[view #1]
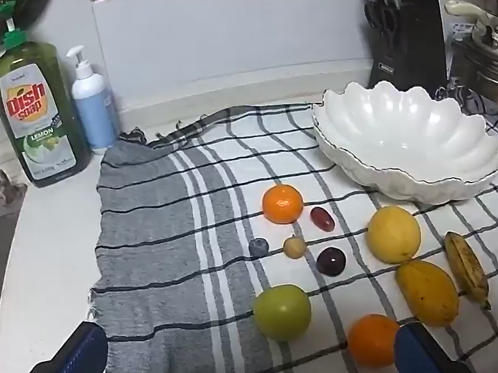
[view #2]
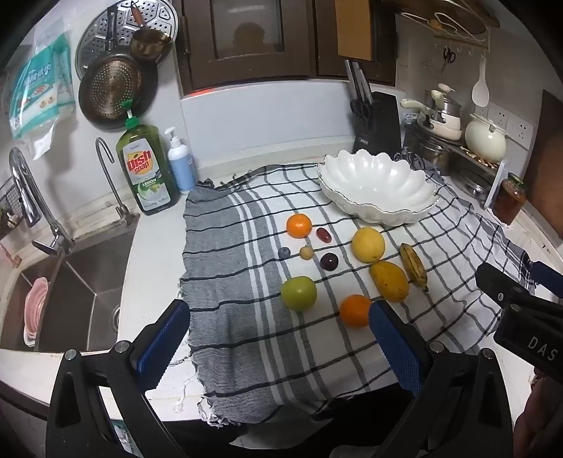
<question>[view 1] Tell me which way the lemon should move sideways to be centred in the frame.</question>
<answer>Left.</answer>
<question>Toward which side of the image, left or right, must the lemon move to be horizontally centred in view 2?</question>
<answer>Left.</answer>
